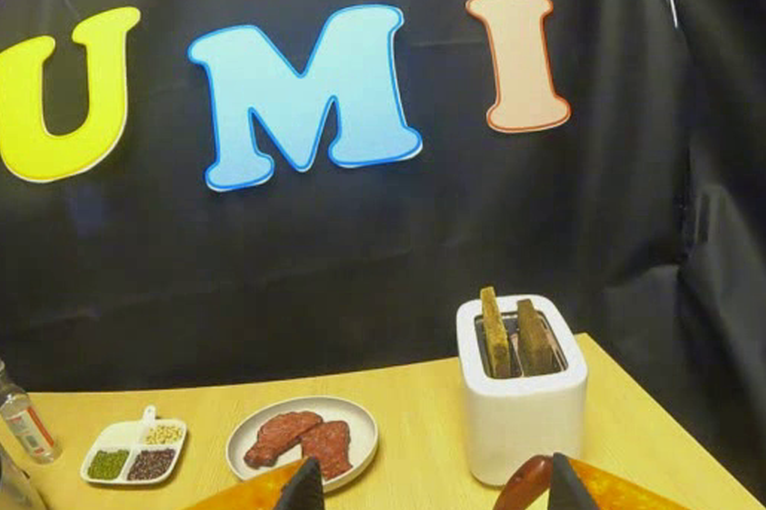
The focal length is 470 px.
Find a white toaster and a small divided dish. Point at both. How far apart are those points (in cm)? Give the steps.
White toaster: pixel (524, 399), depth ≈ 42.7 cm
Small divided dish: pixel (136, 449), depth ≈ 53.0 cm
Gap across the image ≈ 53.2 cm
Depth gap = 53.0 − 42.7 = 10.3 cm
Total distance = √(gap across the image² + depth gap²) = √(53.2² + 10.3²) = 54.2 cm
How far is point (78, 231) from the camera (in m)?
0.641
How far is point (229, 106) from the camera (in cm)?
67.0
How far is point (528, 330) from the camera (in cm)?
46.7
